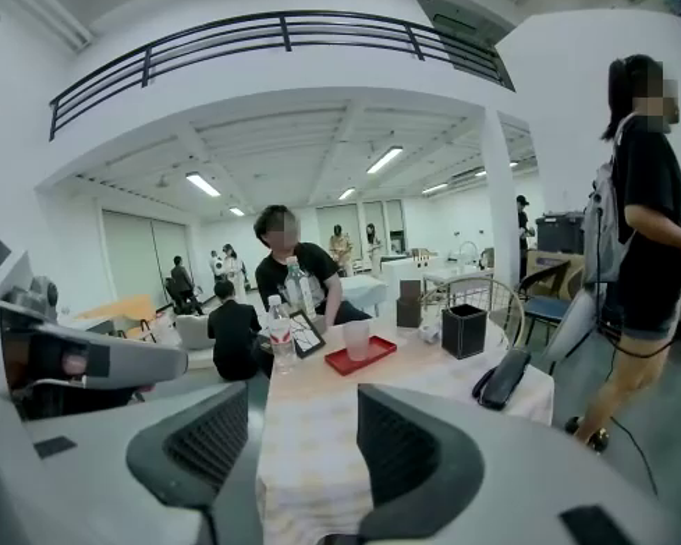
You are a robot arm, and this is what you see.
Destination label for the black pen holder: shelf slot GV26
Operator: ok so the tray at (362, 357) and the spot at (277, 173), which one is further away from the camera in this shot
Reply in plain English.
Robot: I'd go with the spot at (277, 173).
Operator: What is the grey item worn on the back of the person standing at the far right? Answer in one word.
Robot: Backpack
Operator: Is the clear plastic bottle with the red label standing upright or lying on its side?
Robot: Standing upright
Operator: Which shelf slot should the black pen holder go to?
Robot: The black pen holder should go to shelf slot GV26.
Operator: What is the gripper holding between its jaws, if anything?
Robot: Nothing, it's empty
